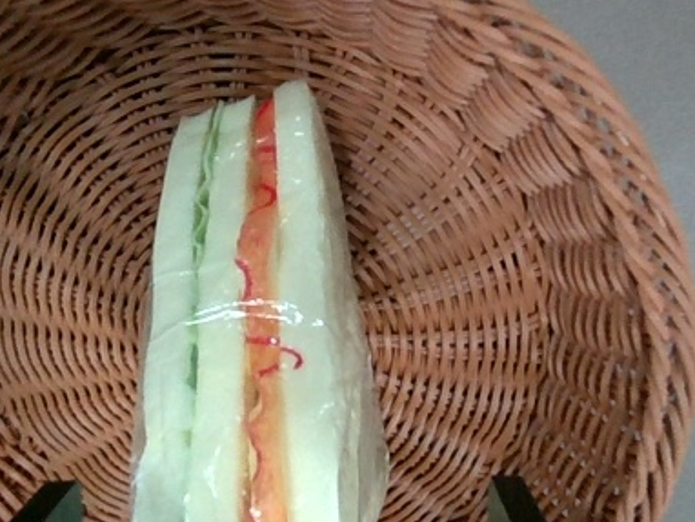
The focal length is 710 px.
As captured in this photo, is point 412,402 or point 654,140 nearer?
point 654,140

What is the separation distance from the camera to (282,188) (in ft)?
0.641

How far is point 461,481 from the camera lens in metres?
0.276

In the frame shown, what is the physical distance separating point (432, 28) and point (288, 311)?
0.091 meters

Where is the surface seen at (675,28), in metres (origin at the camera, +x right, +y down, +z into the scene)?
(0.113, -0.080, 0.231)

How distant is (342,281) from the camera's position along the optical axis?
201 mm

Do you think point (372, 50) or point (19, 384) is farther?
point (19, 384)

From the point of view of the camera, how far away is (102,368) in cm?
27.6

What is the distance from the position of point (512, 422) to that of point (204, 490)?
13.8 centimetres

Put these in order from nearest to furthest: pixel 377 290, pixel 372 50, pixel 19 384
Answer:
pixel 372 50 → pixel 377 290 → pixel 19 384

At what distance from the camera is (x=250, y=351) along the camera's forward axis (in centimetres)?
17.5

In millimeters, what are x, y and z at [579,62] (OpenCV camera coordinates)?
(63, -54, 185)

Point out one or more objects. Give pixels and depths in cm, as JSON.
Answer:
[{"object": "sandwich", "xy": [255, 375], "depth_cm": 17.3}]

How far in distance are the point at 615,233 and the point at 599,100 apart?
0.039 meters

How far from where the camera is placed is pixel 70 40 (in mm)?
229

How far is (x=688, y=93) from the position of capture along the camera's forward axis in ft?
0.778

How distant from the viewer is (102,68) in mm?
240

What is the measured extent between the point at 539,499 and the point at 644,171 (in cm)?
13.0
